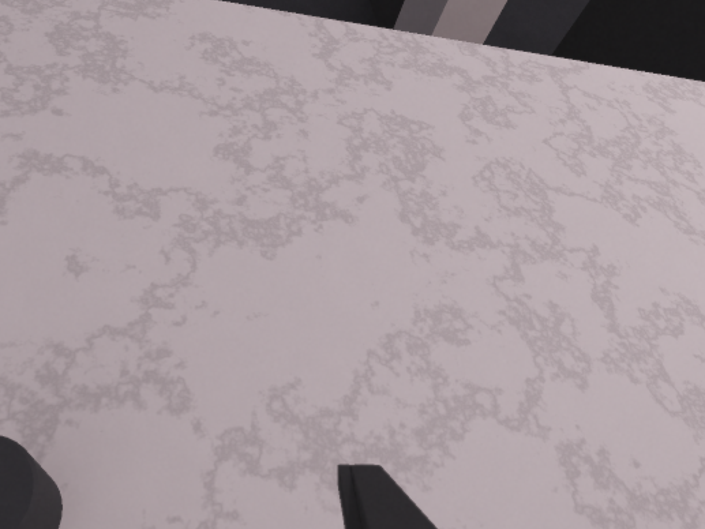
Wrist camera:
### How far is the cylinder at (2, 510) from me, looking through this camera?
~15 cm

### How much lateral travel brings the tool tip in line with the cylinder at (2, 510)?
left 6 cm

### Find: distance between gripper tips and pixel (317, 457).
~14 cm

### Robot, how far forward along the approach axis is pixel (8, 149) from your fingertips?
~21 cm

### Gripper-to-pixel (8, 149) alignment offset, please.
left 13 cm and up 6 cm

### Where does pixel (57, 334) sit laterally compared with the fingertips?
left 8 cm

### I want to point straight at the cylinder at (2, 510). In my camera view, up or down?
down

